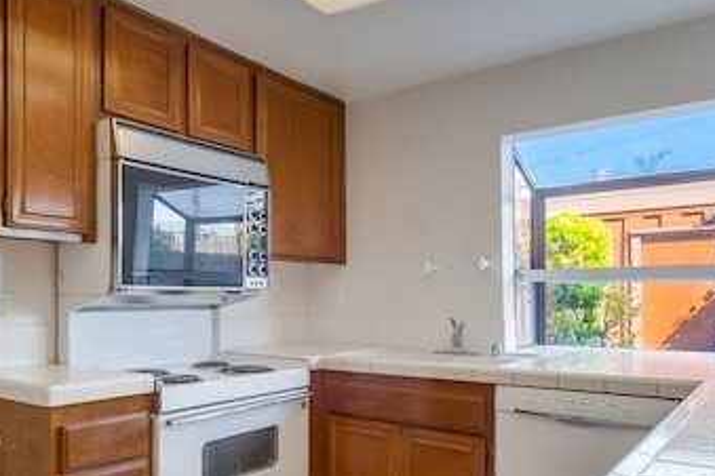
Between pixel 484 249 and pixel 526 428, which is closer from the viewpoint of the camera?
pixel 526 428

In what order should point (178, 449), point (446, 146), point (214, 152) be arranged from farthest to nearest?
point (446, 146)
point (214, 152)
point (178, 449)

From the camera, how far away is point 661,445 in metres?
0.91

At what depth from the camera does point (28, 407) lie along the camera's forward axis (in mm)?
1662

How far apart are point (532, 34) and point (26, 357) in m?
2.29

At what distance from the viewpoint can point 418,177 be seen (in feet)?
10.0

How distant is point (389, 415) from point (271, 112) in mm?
1487

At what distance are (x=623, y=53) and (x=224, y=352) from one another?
2154 mm

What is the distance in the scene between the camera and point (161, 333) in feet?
8.19

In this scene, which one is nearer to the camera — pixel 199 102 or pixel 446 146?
pixel 199 102

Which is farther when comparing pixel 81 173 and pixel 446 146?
pixel 446 146

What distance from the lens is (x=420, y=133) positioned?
3070mm

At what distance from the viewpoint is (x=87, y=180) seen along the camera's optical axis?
6.77ft

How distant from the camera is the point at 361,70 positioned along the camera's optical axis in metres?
2.89

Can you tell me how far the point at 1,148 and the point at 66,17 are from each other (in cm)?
51

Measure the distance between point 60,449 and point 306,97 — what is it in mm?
2024

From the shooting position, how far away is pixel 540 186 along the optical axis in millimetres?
2964

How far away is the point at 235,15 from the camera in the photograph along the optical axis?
2.35 metres

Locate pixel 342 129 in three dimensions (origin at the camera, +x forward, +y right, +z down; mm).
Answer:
(3304, -83, -571)

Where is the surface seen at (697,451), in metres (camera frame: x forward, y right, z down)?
(0.87, 0.51, 0.32)

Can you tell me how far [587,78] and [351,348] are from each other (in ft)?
5.23

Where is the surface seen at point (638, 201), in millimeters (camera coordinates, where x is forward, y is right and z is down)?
(2701, 1245, -153)

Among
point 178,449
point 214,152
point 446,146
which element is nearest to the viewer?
point 178,449
